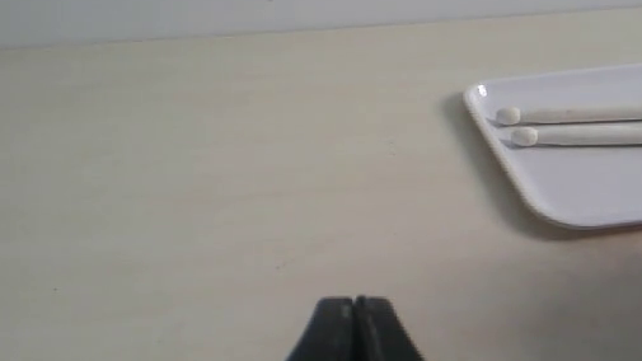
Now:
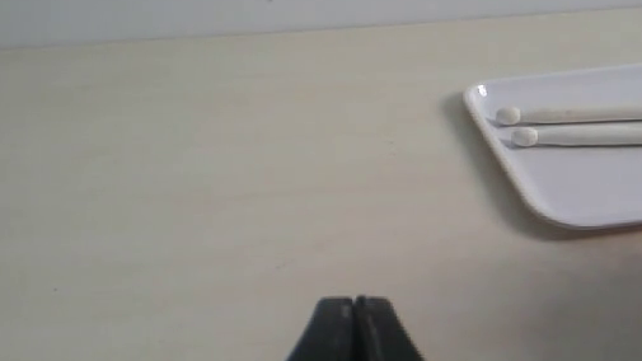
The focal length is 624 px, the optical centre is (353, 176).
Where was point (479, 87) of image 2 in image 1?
[479, 87]
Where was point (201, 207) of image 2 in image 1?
[201, 208]
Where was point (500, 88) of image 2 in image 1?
[500, 88]
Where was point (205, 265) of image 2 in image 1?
[205, 265]
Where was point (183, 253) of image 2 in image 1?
[183, 253]
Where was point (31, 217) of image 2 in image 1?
[31, 218]
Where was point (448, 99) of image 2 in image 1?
[448, 100]
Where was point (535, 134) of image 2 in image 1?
[535, 134]
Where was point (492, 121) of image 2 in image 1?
[492, 121]
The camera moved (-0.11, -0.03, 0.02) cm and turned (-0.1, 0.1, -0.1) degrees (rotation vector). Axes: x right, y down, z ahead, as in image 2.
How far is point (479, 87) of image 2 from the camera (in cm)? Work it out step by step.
Same point in image 1: (479, 87)
Lens distortion: small
With the camera's turn undone = (479, 87) rotated by (0.1, -0.1, 0.1) degrees = (478, 86)
Shift in x = 478 - 479 = -1 px, too small to triangulate
Depth by eye ~ 54.3 cm
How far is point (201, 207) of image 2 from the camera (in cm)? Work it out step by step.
Same point in image 1: (201, 208)
Lens distortion: small
With the camera's turn undone = (201, 208) rotated by (0.1, -0.1, 0.1) degrees = (200, 207)
Shift in x = 200 - 201 = -1 px, too small to triangulate
Depth by eye ~ 43.1 cm
